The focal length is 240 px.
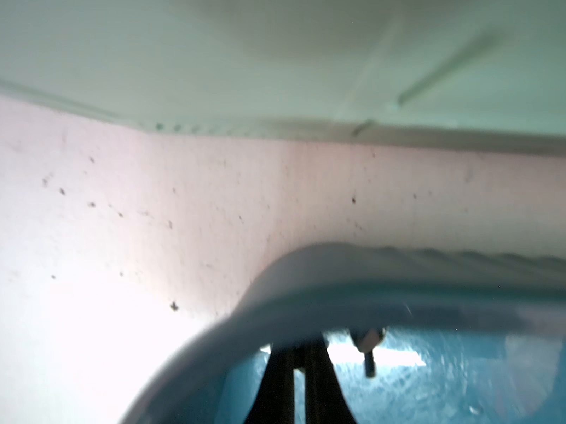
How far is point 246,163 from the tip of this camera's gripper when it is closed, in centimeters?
7.1

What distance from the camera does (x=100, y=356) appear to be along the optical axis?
0.117 m

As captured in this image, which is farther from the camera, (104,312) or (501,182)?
(104,312)

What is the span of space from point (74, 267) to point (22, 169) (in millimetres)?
42

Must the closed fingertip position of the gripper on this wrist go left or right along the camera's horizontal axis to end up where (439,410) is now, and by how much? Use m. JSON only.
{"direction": "right", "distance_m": 0.066}

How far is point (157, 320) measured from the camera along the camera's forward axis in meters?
0.112

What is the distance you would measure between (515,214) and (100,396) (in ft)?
0.658

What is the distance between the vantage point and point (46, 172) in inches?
4.05

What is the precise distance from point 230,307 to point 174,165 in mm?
62

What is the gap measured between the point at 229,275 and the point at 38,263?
8.2 centimetres

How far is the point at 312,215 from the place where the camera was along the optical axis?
9.8 centimetres

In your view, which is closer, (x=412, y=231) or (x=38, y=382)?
(x=412, y=231)

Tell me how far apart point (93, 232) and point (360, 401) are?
0.451 ft

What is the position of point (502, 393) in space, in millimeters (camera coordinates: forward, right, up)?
(103, 101, -78)

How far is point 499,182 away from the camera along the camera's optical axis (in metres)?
0.088

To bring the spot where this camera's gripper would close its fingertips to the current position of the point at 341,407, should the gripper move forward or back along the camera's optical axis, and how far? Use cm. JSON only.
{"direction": "back", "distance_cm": 3.8}

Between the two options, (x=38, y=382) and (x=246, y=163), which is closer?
(x=246, y=163)

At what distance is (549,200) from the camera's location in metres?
0.088

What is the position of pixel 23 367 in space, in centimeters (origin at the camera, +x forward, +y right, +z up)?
(12.0, -12.0, -6.7)

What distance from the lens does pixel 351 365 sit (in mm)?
106

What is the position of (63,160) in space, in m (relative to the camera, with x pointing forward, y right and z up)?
(0.102, -0.087, 0.020)

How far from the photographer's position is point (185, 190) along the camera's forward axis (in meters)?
0.100

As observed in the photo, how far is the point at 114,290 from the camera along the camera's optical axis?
110mm

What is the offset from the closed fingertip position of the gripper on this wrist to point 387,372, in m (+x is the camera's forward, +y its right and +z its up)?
(0.009, 0.040, -0.019)
